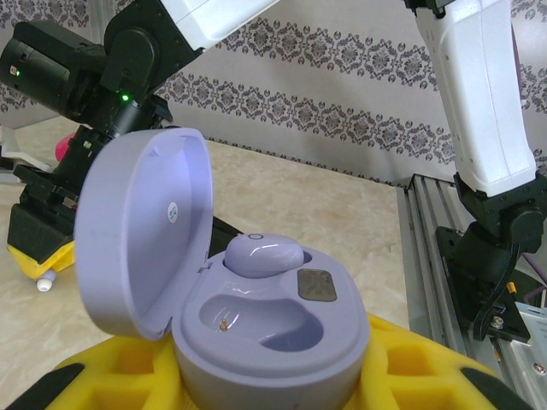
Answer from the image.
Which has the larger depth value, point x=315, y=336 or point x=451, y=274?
It's point x=451, y=274.

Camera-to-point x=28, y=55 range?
279 mm or so.

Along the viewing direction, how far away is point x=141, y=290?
That's 67 mm.

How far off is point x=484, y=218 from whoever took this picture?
The camera is 357 mm from point x=484, y=218.

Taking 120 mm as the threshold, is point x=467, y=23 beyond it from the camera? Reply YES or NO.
YES.

